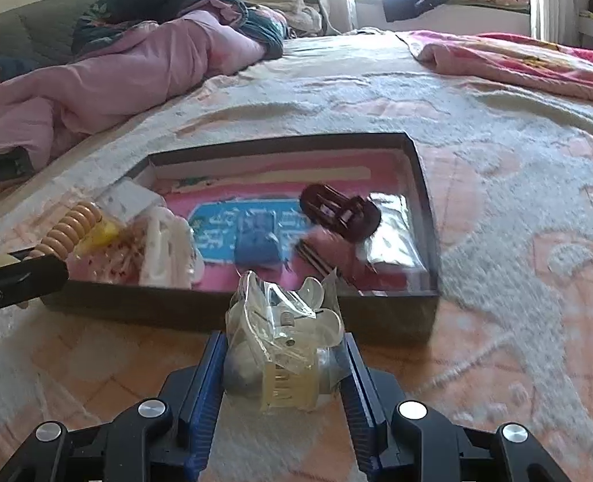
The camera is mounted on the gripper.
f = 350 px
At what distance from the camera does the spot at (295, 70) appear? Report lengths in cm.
85.8 centimeters
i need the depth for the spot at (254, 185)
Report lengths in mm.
352 millimeters
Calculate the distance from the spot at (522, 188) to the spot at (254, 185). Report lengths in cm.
26.9 centimeters
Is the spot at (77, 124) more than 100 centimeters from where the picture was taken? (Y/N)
N
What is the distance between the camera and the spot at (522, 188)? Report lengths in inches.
11.3 inches
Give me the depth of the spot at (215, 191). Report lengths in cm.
35.4 centimeters
